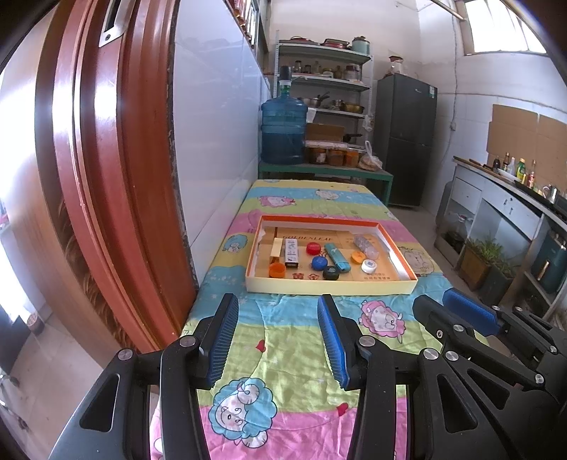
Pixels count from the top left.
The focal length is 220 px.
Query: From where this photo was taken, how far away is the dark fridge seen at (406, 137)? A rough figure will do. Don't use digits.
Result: Seventy-one inches.
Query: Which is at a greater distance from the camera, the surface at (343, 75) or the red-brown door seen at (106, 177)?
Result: The surface at (343, 75).
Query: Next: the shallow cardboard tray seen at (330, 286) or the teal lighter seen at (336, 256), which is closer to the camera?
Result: The shallow cardboard tray.
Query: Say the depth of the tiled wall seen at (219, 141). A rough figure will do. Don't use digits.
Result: Seventeen inches.
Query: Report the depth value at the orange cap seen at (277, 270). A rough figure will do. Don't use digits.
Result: Sixteen inches.
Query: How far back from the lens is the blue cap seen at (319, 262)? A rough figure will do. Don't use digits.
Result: Sixteen inches.
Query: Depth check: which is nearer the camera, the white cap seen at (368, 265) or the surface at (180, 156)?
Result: The surface at (180, 156).
